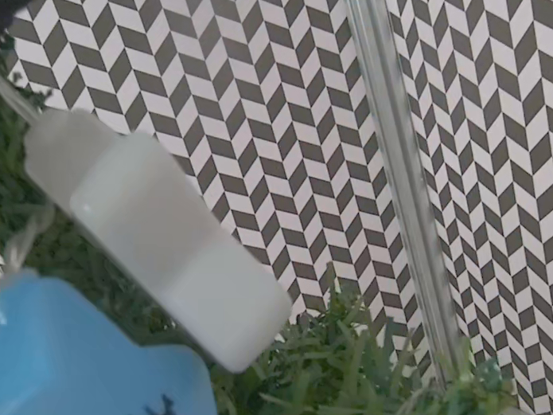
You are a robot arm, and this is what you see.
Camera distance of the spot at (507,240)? Close to 60.7 centimetres.
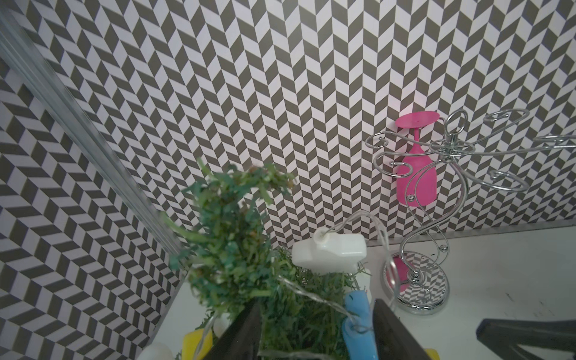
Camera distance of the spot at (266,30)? Close to 32.1 centimetres.
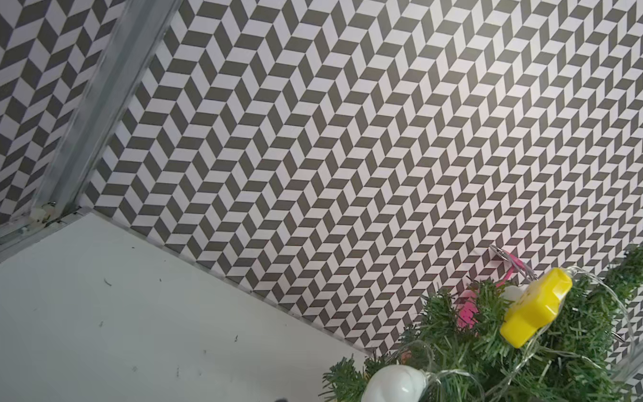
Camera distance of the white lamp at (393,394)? Close to 18.0 centimetres.
